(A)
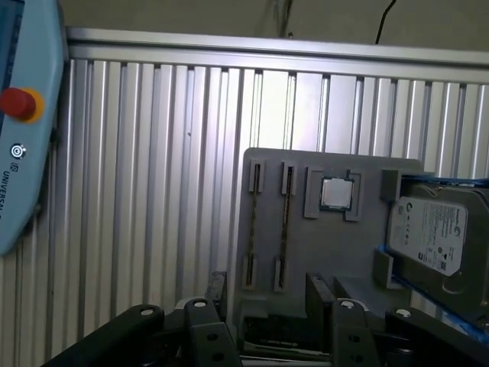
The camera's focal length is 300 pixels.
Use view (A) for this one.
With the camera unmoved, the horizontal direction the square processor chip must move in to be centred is left.
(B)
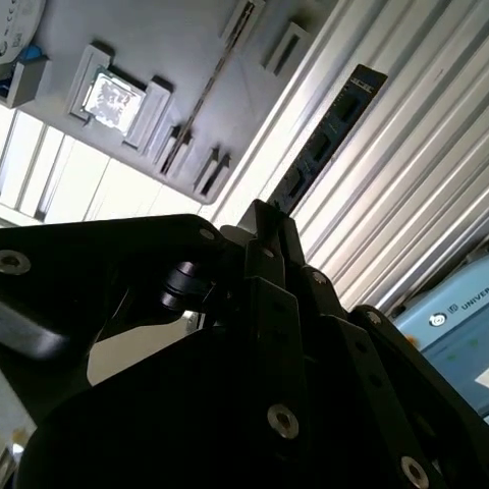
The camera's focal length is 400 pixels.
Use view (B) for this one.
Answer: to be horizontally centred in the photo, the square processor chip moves right.
